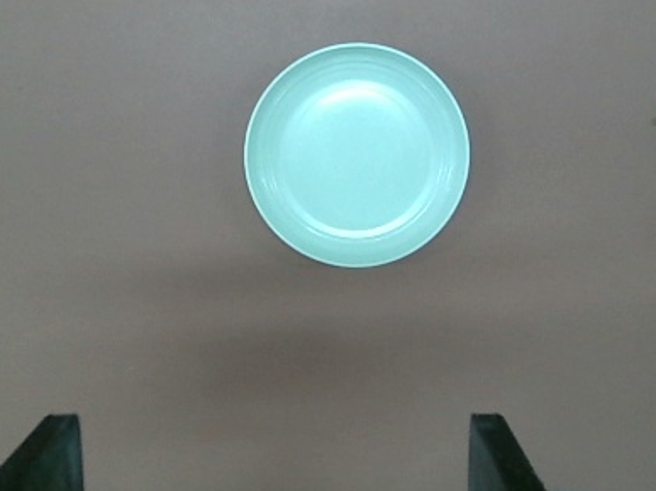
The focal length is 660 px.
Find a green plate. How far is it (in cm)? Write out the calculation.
Location: (356, 137)
Opposite edges: (244, 155), (468, 155)
Apparent span = 468 - 244 = 224 px
Real span: about 19.6 cm
Depth = focal length * real span / apparent span = 660 * 19.6 / 224 = 57.8 cm
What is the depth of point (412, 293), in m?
0.615
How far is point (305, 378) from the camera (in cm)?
62.4
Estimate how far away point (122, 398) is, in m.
0.626
